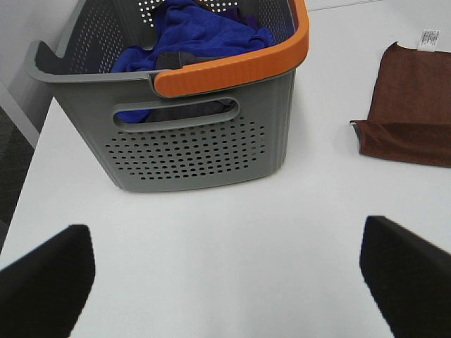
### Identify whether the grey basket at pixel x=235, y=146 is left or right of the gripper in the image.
Right.

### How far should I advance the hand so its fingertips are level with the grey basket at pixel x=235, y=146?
~10.0 inches.

